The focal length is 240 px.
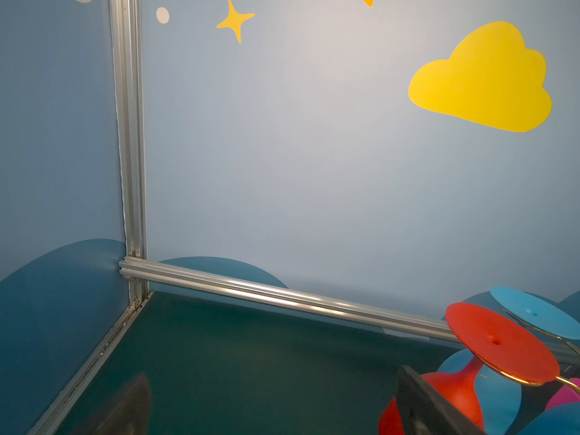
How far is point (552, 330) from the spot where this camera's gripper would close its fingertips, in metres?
0.302

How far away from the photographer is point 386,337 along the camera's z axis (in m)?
0.621

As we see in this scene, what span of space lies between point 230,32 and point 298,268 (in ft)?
1.431

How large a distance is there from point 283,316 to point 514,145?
1.837ft

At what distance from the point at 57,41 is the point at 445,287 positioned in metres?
0.820

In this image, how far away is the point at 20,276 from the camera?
292mm

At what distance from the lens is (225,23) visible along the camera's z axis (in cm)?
41.3

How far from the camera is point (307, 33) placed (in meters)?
0.421

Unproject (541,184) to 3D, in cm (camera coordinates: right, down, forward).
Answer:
(48.4, -5.7, 52.6)

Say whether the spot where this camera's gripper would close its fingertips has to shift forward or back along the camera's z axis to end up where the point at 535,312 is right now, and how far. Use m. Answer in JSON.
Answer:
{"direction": "forward", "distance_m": 0.183}

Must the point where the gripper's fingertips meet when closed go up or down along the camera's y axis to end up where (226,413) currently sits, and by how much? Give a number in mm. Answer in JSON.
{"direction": "down", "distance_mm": 241}

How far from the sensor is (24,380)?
0.300m

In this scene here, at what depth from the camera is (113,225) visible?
46.4 centimetres

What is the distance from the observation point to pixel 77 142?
362mm

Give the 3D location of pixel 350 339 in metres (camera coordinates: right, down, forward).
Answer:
(0.144, 0.279, 0.582)

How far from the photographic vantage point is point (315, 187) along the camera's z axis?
505 mm

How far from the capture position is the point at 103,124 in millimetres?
409

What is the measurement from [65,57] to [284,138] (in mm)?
331

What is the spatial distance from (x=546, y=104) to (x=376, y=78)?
0.963 ft

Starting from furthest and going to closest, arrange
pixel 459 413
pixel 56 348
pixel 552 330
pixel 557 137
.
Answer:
pixel 557 137, pixel 56 348, pixel 552 330, pixel 459 413

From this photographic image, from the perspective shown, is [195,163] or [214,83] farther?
[195,163]

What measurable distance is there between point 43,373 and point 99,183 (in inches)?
11.58

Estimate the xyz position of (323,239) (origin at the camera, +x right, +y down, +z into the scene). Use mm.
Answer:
(73, 49, 547)

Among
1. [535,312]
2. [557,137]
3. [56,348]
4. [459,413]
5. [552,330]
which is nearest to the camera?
[459,413]

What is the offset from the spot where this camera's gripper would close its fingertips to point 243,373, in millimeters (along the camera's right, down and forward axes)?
(-80, 218, 347)

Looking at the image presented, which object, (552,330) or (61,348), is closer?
(552,330)

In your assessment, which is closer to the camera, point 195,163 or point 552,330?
point 552,330
